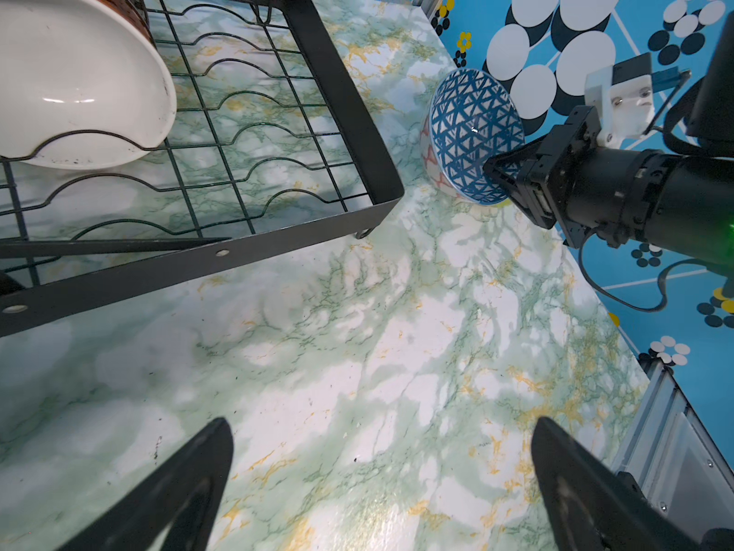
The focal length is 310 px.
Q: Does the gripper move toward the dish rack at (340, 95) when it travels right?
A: no
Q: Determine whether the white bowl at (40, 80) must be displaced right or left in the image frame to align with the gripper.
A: right
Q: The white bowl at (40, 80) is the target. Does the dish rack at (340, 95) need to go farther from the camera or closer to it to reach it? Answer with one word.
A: closer
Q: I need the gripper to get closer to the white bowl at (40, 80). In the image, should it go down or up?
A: up
